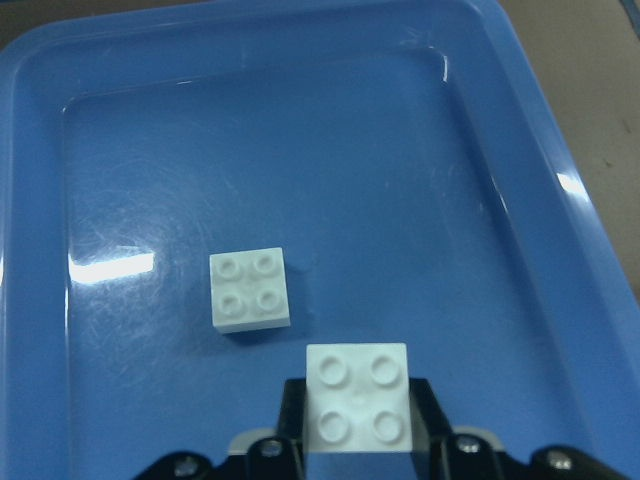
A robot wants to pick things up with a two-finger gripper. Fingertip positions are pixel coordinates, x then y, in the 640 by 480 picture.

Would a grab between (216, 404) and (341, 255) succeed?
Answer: No

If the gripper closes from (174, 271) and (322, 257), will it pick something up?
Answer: Yes

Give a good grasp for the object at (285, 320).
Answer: [[191, 302], [311, 287]]

